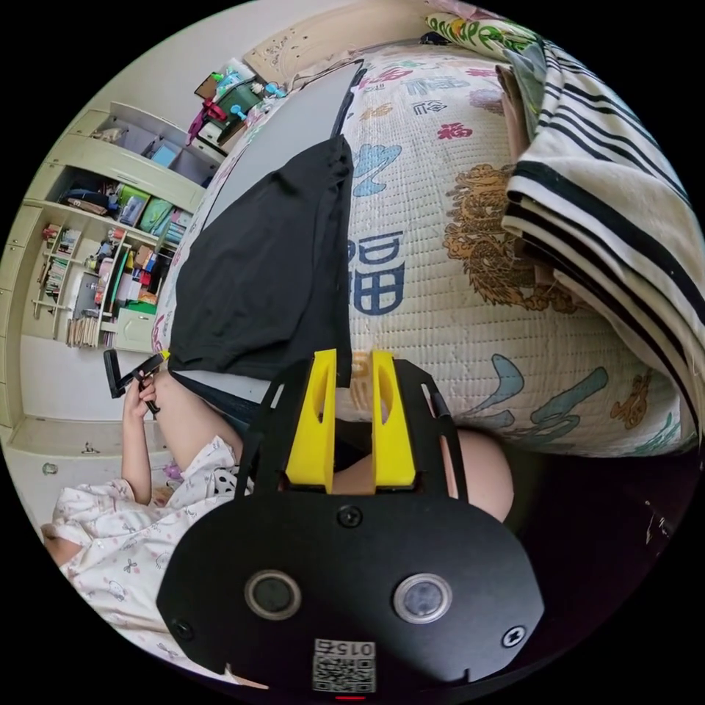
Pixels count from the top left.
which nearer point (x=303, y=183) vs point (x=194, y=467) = Point (x=303, y=183)
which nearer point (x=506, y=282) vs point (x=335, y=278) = Point (x=506, y=282)
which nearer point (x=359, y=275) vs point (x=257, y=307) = Point (x=359, y=275)
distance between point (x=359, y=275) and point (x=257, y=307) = 16.3 cm
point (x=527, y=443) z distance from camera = 17.3 cm
